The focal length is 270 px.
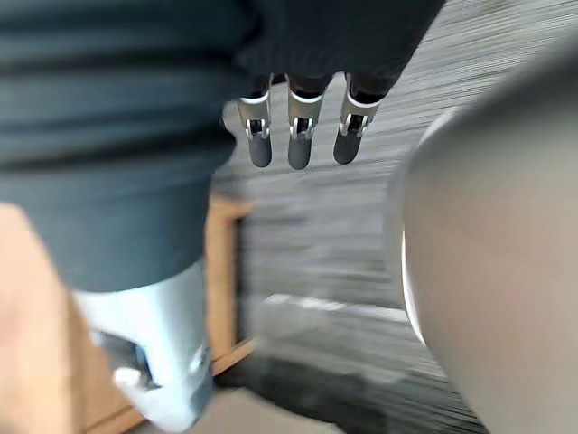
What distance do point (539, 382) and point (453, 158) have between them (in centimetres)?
10.1

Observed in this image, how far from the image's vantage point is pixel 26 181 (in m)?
0.052

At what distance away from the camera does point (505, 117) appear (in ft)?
0.420

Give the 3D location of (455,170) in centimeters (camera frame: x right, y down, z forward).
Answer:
(8.6, -2.8, 13.5)

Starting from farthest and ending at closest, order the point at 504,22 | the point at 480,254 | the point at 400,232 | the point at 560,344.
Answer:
the point at 504,22 > the point at 400,232 > the point at 480,254 > the point at 560,344

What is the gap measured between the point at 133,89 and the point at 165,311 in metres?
0.063

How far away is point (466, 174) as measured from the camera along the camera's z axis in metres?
0.130

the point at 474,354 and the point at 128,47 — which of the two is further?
the point at 474,354

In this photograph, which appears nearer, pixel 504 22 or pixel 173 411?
pixel 173 411

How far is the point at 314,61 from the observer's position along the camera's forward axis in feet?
0.212

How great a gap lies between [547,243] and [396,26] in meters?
0.095

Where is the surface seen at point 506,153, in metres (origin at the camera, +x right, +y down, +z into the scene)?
(0.097, -0.032, 0.117)

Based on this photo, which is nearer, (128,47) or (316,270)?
(128,47)

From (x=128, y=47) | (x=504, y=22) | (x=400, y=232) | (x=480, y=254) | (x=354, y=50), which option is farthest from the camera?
(x=504, y=22)

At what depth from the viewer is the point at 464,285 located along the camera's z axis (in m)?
0.126

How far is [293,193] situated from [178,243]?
0.663 m

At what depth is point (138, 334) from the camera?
0.280ft

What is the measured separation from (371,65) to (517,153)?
89 millimetres

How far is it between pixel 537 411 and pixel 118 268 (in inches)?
6.15

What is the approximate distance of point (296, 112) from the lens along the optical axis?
14.2 cm

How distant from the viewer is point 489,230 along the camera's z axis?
11.6cm

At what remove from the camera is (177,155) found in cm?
5.8

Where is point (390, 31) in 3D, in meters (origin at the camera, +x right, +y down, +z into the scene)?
(0.025, -0.044, 0.062)
